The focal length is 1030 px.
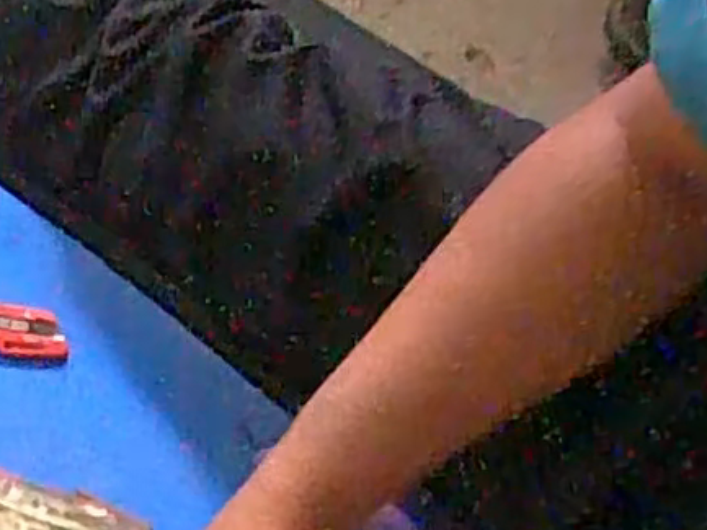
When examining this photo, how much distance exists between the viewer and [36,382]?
0.650 meters

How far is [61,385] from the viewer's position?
0.652 metres

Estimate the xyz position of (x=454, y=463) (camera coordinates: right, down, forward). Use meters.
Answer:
(0.044, 0.091, 0.493)

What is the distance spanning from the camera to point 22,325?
652 millimetres

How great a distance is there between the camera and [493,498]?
494mm

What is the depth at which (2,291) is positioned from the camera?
0.658 m

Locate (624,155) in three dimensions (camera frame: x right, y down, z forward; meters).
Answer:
(0.111, -0.047, 0.458)

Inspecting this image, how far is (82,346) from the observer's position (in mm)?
654

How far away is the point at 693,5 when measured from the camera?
415 millimetres

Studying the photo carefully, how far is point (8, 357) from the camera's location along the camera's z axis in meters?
0.649

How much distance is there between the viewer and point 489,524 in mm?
494

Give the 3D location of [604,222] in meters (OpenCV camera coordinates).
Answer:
(0.104, -0.019, 0.466)
